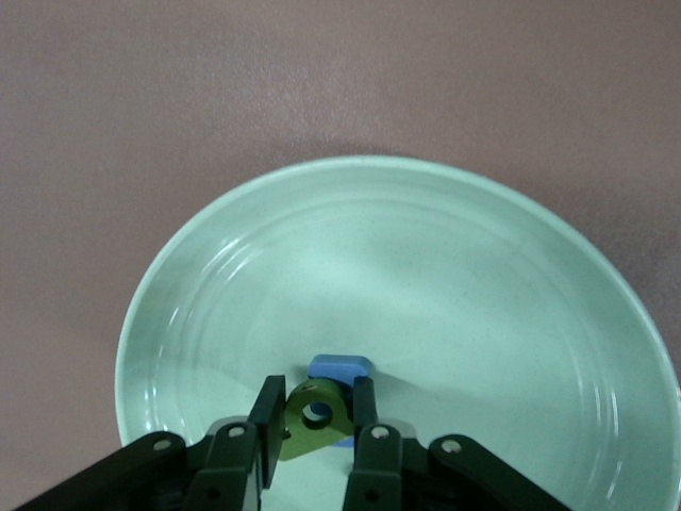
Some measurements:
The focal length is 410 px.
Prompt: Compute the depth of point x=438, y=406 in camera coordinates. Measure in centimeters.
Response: The depth is 16.3 centimeters.

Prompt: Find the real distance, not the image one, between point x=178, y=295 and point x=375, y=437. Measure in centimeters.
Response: Just about 9.3 centimeters.

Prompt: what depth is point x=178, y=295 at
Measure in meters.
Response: Maybe 0.160 meters.

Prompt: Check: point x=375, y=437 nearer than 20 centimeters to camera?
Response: Yep

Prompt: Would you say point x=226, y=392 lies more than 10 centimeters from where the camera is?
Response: Yep

